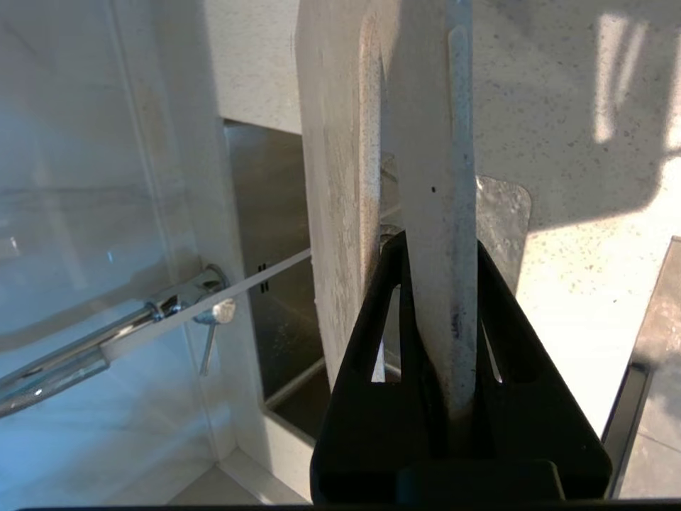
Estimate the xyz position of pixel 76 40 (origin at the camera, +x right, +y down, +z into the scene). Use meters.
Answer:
(-0.327, -0.269, 0.601)

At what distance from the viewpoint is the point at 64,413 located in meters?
0.707

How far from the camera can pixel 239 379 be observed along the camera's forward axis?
870mm

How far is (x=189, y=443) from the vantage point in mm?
902

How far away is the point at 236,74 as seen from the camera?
1.836ft

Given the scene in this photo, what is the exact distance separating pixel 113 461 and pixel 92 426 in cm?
8.8

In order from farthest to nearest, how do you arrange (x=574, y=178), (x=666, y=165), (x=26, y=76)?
1. (x=26, y=76)
2. (x=574, y=178)
3. (x=666, y=165)

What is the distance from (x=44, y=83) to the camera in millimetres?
589

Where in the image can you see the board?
(435, 141)

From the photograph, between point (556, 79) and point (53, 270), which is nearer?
point (556, 79)

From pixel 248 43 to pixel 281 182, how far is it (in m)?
0.230

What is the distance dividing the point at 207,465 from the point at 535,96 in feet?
3.046

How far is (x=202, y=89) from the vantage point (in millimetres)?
620

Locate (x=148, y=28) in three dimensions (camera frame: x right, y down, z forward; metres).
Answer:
(-0.256, -0.306, 0.639)

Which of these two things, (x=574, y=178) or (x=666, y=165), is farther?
(x=574, y=178)

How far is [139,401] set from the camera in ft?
2.612

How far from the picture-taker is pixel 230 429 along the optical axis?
96.4 centimetres

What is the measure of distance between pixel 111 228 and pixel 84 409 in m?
0.281
